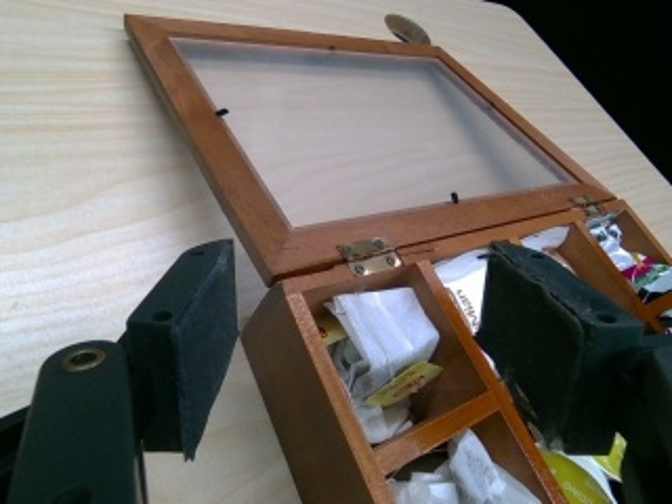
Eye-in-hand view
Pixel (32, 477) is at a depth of 5 centimetres.
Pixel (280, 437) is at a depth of 18 centimetres.
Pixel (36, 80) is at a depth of 22 centimetres.
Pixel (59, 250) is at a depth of 18 centimetres.
